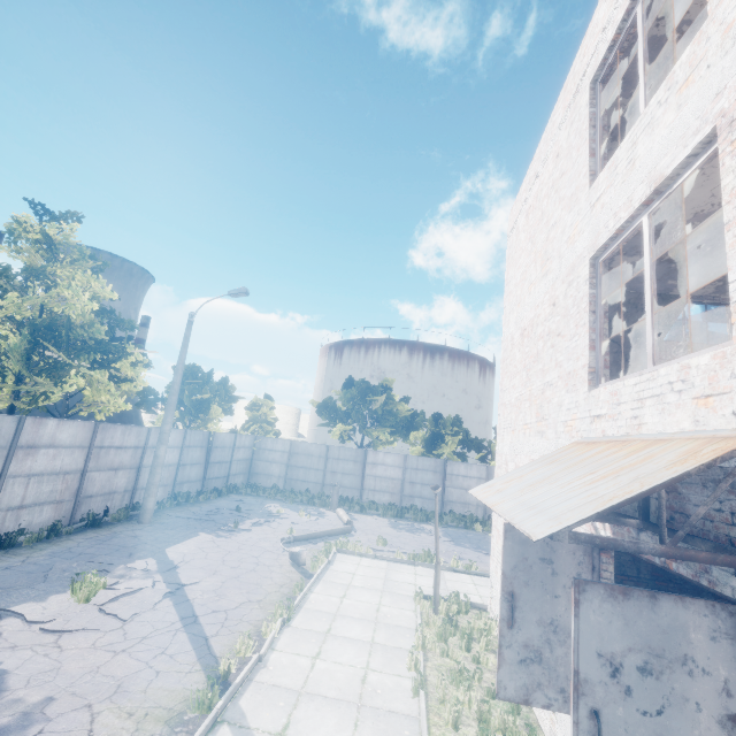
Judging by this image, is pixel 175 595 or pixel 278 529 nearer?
pixel 175 595

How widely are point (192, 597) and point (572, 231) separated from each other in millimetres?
11764

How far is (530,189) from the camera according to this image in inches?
400

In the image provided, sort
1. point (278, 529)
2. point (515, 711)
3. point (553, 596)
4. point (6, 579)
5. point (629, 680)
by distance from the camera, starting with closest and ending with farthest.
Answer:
1. point (629, 680)
2. point (553, 596)
3. point (515, 711)
4. point (6, 579)
5. point (278, 529)

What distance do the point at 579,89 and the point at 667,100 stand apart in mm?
3782

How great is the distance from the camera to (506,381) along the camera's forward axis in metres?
10.8

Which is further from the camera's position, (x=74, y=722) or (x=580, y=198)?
(x=580, y=198)

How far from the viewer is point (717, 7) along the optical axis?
144 inches

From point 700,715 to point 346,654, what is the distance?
6463mm

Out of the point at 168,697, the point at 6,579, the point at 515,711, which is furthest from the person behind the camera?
the point at 6,579

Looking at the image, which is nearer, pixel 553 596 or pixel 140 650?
pixel 553 596

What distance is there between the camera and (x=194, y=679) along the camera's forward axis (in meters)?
6.21

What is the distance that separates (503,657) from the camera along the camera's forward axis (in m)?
4.86

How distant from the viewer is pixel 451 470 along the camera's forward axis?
26203 mm

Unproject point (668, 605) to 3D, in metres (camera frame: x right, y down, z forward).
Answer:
(2.33, 1.84, 2.85)

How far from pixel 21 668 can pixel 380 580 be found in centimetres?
860

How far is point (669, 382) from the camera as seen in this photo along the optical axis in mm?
3816

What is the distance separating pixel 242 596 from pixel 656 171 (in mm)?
11750

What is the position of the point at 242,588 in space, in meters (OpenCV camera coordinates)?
(-3.40, 5.95, 9.95)

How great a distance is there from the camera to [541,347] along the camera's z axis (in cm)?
799

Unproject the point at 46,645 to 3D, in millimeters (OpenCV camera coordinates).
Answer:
(-5756, 4973, 6590)

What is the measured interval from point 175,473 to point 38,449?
305 inches

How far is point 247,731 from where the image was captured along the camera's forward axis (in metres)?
5.27
